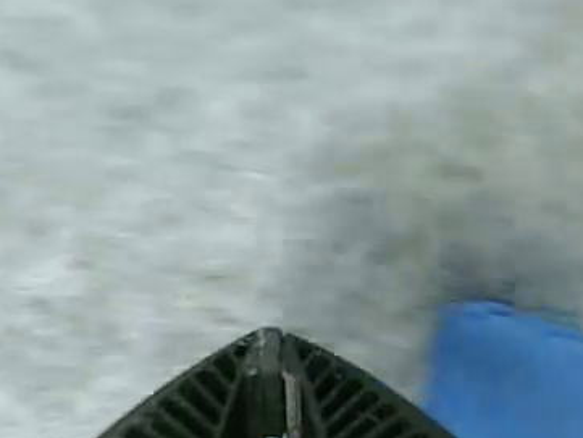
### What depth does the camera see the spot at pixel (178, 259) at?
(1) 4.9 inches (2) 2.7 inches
1

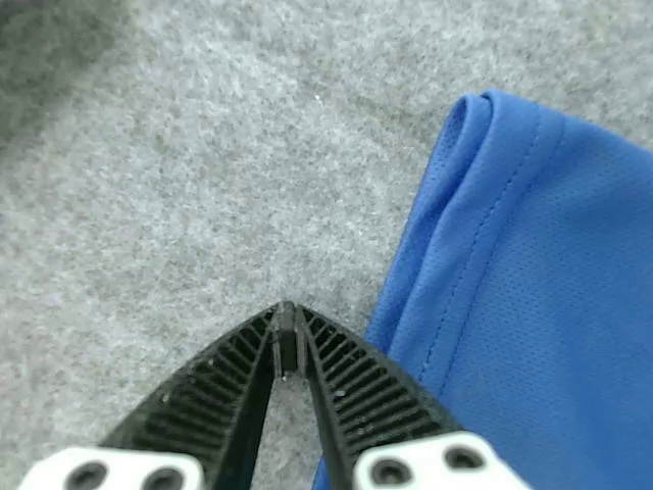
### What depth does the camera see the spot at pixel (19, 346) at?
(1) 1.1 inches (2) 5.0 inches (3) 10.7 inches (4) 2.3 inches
2

